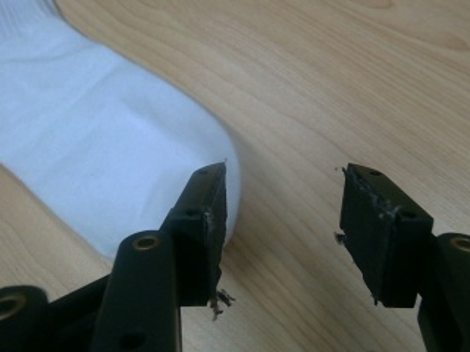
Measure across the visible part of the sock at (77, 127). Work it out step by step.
Real size: about 8.7 cm
Edge pixels: (30, 188), (130, 61)
Apparent size = sqrt((130 - 30)^2 + (188 - 61)^2) = 162 px
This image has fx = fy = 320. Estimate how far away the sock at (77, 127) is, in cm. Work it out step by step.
Distance from the camera = focal length * real size / apparent size = 320 * 8.7 / 162 = 17.2 cm
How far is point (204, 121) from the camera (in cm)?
17.1
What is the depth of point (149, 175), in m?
0.162
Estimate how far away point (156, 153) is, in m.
0.166
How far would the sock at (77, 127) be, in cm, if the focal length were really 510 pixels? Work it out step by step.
Distance from the camera = focal length * real size / apparent size = 510 * 8.7 / 162 = 27.4 cm
